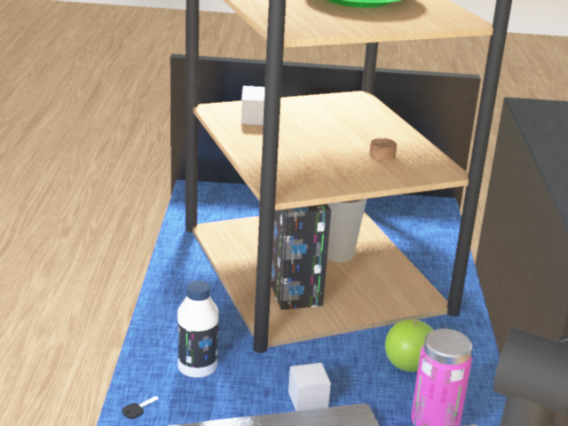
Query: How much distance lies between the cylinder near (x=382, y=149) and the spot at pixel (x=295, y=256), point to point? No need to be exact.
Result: 0.2 metres
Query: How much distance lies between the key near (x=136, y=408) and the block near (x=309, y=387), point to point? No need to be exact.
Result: 0.2 metres
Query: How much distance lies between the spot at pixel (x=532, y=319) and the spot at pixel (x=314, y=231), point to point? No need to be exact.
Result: 1.0 metres
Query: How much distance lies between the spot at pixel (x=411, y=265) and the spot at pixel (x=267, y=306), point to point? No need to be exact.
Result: 0.3 metres
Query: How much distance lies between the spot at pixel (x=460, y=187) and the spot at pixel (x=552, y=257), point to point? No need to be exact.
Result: 0.4 metres
